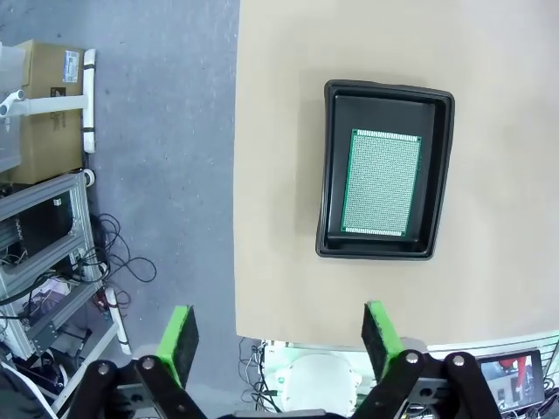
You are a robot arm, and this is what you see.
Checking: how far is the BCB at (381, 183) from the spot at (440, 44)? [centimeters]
18.0
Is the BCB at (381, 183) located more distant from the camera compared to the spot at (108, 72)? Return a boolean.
false
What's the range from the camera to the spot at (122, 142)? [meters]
1.269
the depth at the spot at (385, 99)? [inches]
12.3
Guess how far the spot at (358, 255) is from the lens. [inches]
13.7
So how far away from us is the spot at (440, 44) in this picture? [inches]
11.2
